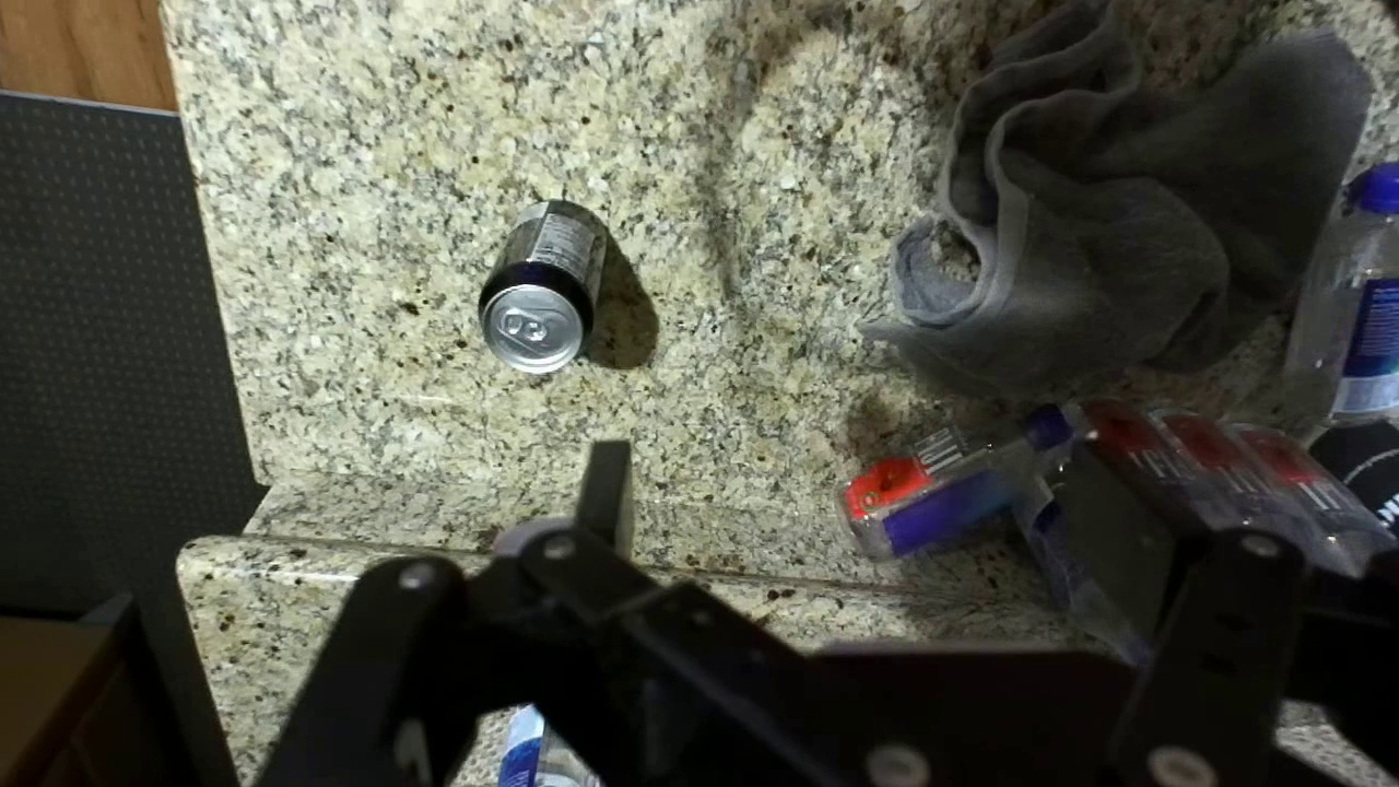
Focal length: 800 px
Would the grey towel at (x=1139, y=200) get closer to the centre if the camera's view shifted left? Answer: no
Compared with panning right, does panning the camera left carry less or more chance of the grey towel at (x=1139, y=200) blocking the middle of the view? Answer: less
